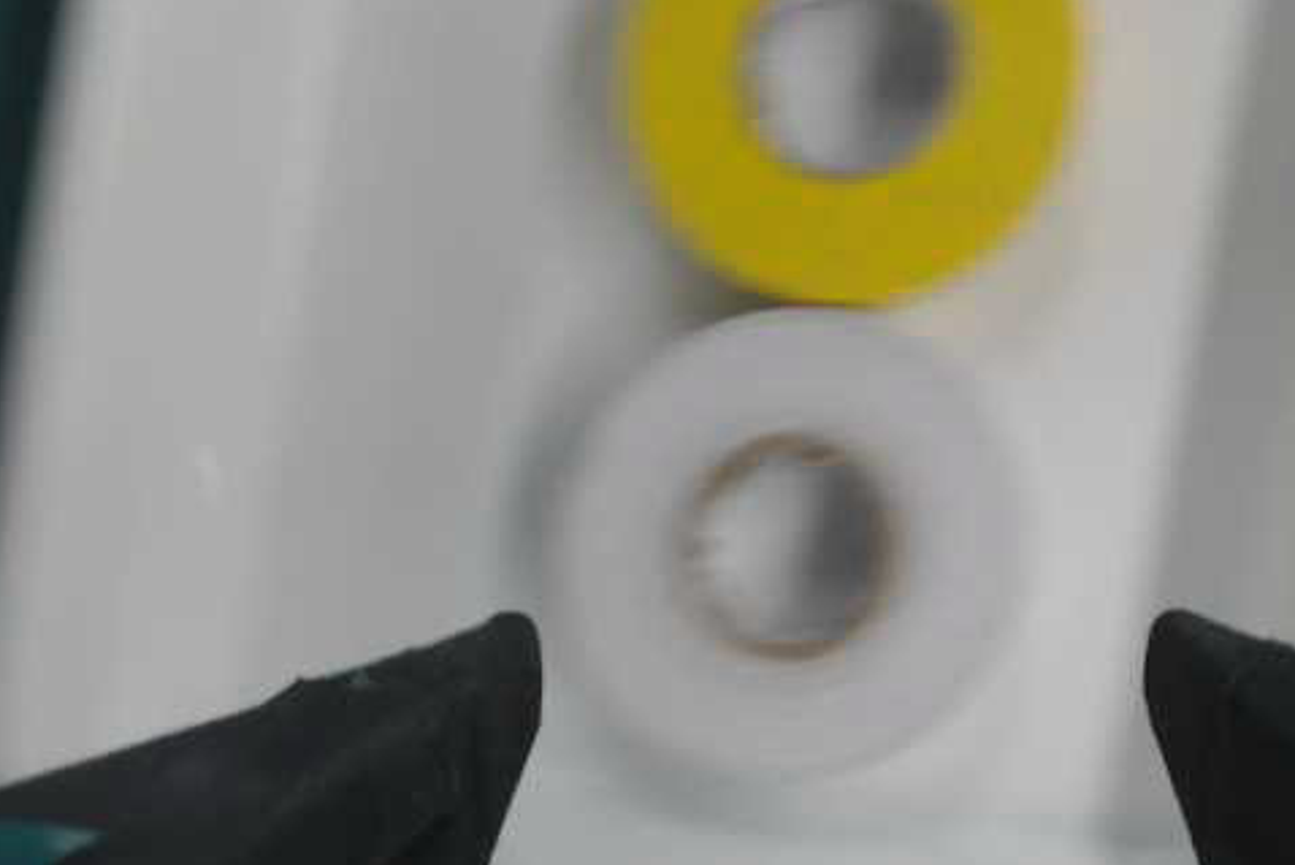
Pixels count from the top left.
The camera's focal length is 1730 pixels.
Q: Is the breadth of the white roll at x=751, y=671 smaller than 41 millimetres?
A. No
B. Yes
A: A
